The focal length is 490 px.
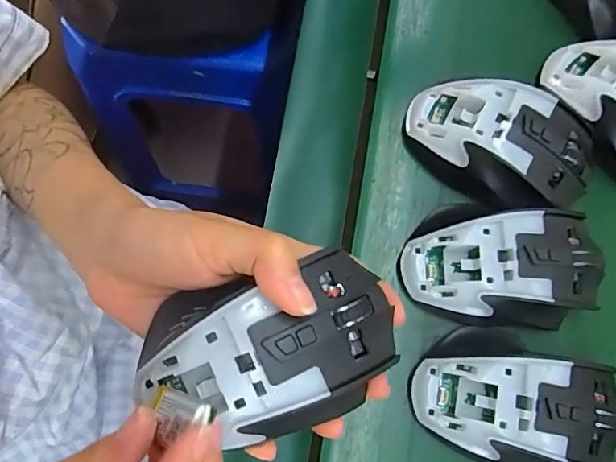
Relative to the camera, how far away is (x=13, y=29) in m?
0.297

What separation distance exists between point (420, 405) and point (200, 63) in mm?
450

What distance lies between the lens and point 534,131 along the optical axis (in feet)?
0.975

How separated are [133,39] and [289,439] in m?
0.461

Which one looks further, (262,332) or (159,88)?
(159,88)

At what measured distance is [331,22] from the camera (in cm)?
33.8

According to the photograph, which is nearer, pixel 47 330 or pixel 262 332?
pixel 262 332

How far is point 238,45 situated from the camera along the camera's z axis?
0.553m

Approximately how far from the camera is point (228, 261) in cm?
18.9

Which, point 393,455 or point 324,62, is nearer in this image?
point 393,455

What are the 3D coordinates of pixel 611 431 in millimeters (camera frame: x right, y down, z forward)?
(165, 110, 274)

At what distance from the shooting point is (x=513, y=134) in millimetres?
298

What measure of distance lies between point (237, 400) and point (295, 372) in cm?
2.6

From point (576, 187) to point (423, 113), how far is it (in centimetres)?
10.4

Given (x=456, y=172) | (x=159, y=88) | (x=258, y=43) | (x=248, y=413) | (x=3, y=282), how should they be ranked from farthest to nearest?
(x=159, y=88), (x=258, y=43), (x=456, y=172), (x=3, y=282), (x=248, y=413)

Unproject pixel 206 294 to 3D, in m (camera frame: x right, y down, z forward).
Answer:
(-0.045, 0.028, 0.212)

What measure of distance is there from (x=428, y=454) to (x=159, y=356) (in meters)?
0.184

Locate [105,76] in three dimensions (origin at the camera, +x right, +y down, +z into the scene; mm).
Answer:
(-253, -191, 596)

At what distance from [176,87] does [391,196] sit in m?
0.393

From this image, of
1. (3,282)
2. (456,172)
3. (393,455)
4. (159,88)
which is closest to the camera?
(3,282)

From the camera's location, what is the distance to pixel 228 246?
0.616 feet

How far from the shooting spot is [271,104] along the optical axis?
2.044 ft

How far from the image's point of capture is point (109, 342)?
0.387 metres
